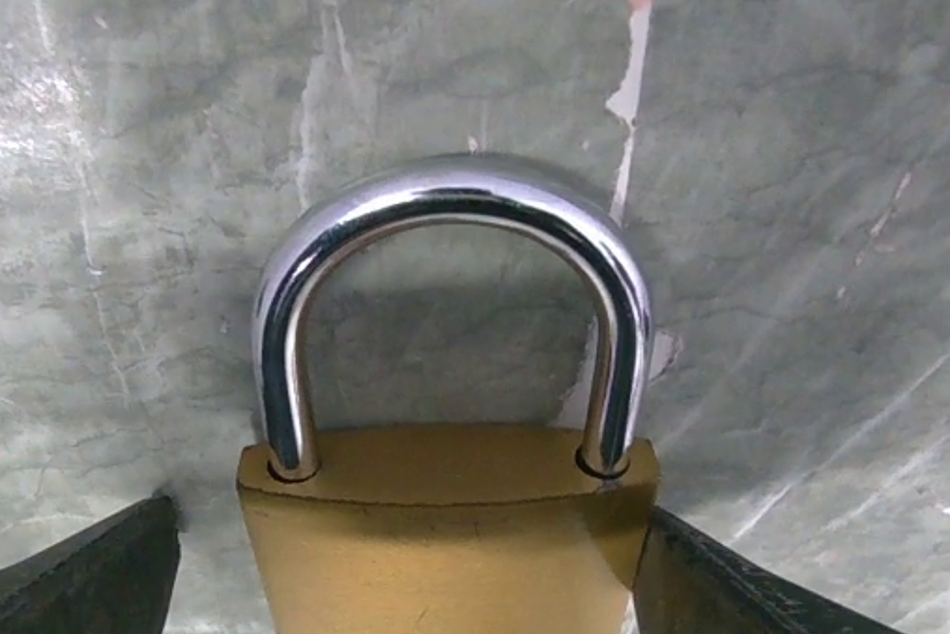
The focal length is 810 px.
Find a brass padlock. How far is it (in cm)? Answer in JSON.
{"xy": [449, 537], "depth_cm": 12.9}
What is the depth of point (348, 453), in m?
0.132
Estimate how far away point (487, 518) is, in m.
0.126
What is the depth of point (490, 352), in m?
0.124
